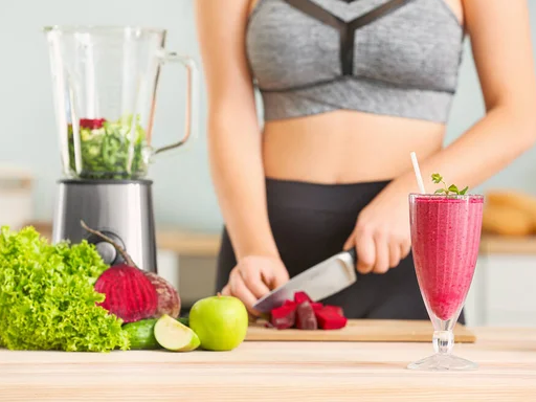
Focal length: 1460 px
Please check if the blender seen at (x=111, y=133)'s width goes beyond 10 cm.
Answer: Yep.
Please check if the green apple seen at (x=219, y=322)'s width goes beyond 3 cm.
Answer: Yep.
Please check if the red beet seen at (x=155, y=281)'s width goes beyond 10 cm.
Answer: Nope.
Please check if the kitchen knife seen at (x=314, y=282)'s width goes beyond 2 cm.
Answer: Yep.
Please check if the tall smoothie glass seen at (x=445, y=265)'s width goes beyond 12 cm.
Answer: Nope.
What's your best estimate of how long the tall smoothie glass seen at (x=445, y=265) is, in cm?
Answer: Best guess, 19.1 cm.
